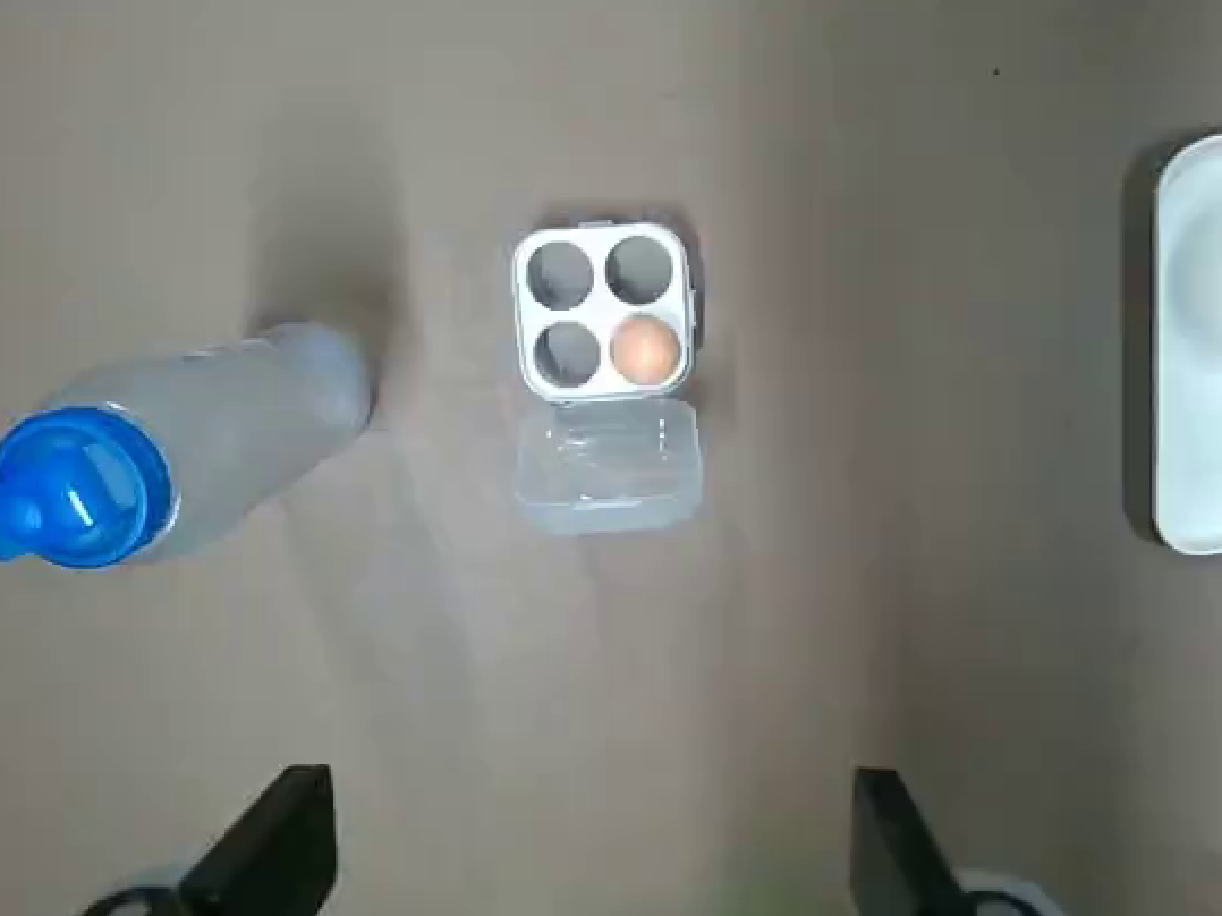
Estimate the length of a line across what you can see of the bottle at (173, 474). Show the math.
Real size ~ 8.5 cm
Opposite edges: (147, 361), (191, 549)
Apparent size = sqrt((191 - 147)**2 + (549 - 361)**2) = 193 px
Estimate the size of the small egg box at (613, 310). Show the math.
Real size ~ 10.6 cm
Opposite edges: (515, 317), (693, 305)
Apparent size = sqrt((693 - 515)**2 + (317 - 305)**2) = 178 px
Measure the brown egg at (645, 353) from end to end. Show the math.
Real size ~ 3.9 cm
Opposite edges: (645, 316), (645, 384)
Apparent size = 384 - 316 = 68 px
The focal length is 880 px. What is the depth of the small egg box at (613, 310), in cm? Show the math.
Distance from the camera = focal length * real size / apparent size = 880 * 10.6 / 178 = 52.4 cm
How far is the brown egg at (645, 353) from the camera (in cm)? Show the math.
Distance from the camera = focal length * real size / apparent size = 880 * 3.9 / 68 = 50.5 cm
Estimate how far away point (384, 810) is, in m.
0.649
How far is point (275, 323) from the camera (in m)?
0.553
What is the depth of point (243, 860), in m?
0.110
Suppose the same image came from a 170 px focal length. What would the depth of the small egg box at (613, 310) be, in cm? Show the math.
Distance from the camera = focal length * real size / apparent size = 170 * 10.6 / 178 = 10.1 cm
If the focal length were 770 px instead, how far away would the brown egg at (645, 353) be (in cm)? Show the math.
Distance from the camera = focal length * real size / apparent size = 770 * 3.9 / 68 = 44.2 cm
